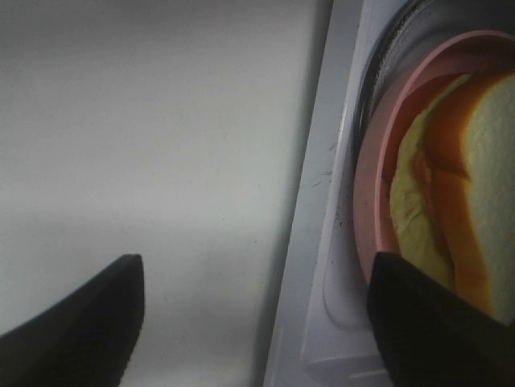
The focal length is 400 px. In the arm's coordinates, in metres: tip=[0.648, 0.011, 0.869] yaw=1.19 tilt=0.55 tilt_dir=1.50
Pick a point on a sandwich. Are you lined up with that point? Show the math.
Sandwich: pixel (459, 185)
Where the gripper would land: (143, 196)
Gap right in the picture ≈ 0.141 m
Gap up in the picture ≈ 0.009 m
Picture right, in the arm's axes = (cos(yaw), sin(yaw)) = (cos(1.19), sin(1.19)) = (0.372, 0.928)
Picture up, in the arm's axes = (-sin(yaw), cos(yaw)) = (-0.928, 0.372)
Move = gap right × picture right + gap up × picture up = 0.141 × (0.372, 0.928) + 0.009 × (-0.928, 0.372) = (0.044, 0.134) m
Target = tip + move = (0.648, 0.011) + (0.044, 0.134) = (0.692, 0.145) m
Length of the move = √(0.044² + 0.134²) = 0.141 m
Lined up (within 0.02 m)? 0.141 ≥ 0.02, so no
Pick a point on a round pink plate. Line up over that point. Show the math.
Round pink plate: pixel (368, 185)
Where the gripper would land: (143, 196)
Gap right in the picture ≈ 0.095 m
Gap up in the picture ≈ 0.010 m
Picture right, in the arm's axes = (cos(yaw), sin(yaw)) = (cos(1.19), sin(1.19)) = (0.372, 0.928)
Picture up, in the arm's axes = (-sin(yaw), cos(yaw)) = (-0.928, 0.372)
Move = gap right × picture right + gap up × picture up = 0.095 × (0.372, 0.928) + 0.010 × (-0.928, 0.372) = (0.026, 0.092) m
Target = tip + move = (0.648, 0.011) + (0.026, 0.092) = (0.674, 0.103) m
Length of the move = √(0.026² + 0.092²) = 0.096 m
Lined up already (within 0.02 m)? 0.096 ≥ 0.02, so no
